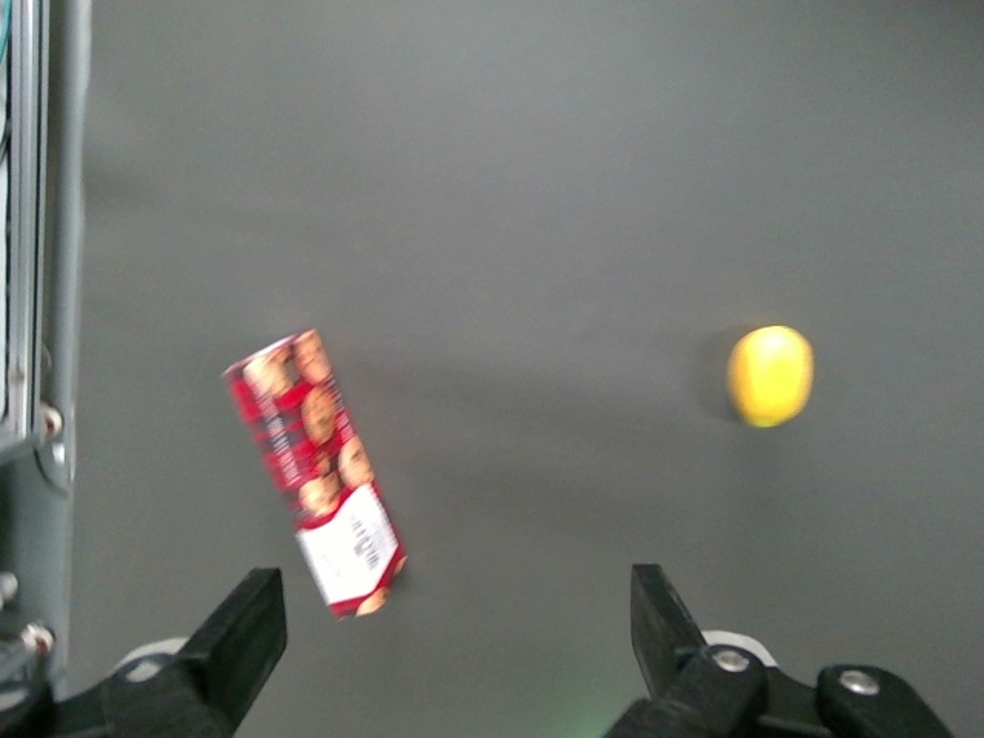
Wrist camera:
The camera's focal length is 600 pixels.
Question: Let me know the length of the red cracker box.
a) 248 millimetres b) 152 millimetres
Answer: a) 248 millimetres

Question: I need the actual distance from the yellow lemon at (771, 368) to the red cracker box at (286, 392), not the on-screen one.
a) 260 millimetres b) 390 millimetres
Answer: b) 390 millimetres

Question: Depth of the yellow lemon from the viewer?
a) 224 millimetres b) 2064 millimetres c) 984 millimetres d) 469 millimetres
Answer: d) 469 millimetres

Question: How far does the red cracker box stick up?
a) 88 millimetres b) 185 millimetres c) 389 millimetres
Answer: a) 88 millimetres

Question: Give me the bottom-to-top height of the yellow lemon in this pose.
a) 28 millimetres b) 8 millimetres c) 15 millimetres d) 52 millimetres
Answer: d) 52 millimetres

